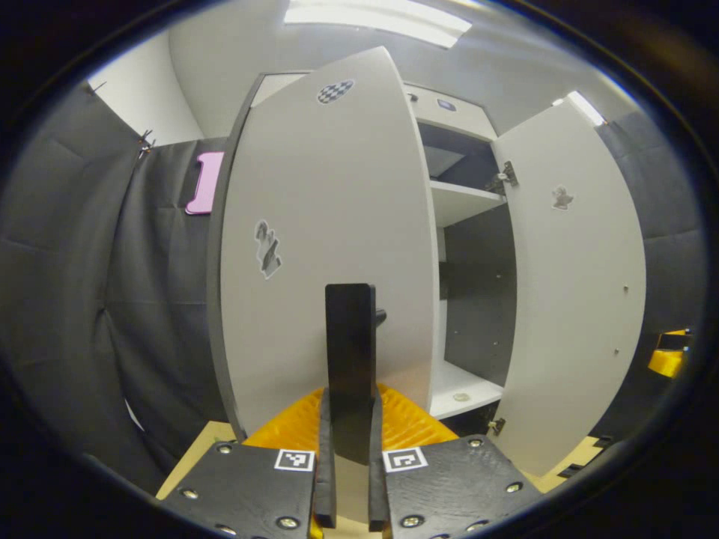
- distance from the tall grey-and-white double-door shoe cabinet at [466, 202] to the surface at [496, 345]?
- About 36.1 cm
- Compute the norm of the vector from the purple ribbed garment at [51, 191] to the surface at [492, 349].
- The camera can't see the purple ribbed garment from here.
